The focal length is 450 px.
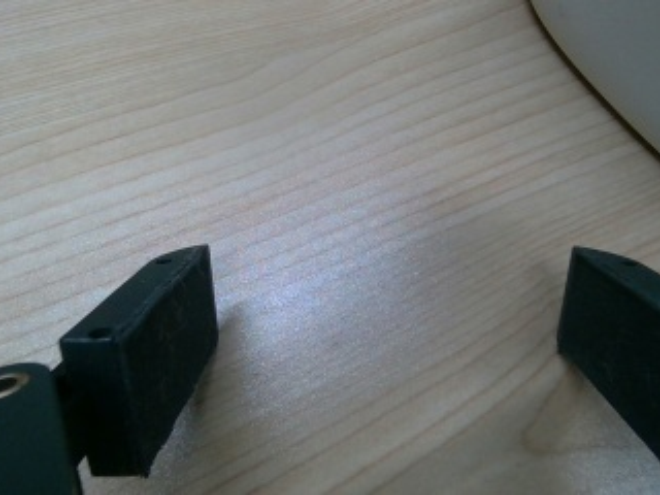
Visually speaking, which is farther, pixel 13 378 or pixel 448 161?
pixel 448 161

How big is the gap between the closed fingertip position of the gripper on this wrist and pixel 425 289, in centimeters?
1.2

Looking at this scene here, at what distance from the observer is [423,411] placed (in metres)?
0.094

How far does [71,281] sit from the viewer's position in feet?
0.361

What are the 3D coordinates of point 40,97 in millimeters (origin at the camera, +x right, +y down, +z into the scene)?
(-89, -46, 140)

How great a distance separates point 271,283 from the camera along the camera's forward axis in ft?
0.357

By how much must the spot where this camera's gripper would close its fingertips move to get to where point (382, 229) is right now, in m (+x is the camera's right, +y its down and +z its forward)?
(0.000, -0.012, 0.002)

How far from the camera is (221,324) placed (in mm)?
104

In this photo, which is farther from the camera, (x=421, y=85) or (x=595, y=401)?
(x=421, y=85)

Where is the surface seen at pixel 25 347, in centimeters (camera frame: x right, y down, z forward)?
(-6.9, 2.3, 10.3)

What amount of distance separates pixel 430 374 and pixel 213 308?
4.9 centimetres

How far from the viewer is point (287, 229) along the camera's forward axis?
0.380 ft

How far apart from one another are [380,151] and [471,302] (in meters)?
0.050

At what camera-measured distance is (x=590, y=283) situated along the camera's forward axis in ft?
0.259

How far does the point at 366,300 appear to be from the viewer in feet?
0.349

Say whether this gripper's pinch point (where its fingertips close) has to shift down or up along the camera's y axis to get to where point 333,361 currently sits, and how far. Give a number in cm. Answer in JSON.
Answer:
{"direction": "down", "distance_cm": 1.8}

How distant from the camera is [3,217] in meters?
0.119

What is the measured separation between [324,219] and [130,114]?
0.070 metres

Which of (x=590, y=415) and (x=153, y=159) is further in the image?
(x=153, y=159)

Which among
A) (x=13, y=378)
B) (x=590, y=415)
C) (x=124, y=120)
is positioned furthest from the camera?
(x=124, y=120)

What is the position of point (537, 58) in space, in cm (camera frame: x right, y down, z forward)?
(6.9, -6.3, 14.5)

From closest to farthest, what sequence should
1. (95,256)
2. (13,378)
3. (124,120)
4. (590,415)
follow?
(13,378), (590,415), (95,256), (124,120)

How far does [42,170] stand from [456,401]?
4.90 inches

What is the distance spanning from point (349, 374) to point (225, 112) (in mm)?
86

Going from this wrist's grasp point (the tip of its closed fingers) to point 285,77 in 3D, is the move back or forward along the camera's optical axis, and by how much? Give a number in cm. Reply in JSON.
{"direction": "forward", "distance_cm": 3.0}

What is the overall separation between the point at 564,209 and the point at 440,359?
0.055 meters

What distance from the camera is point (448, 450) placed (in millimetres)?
90
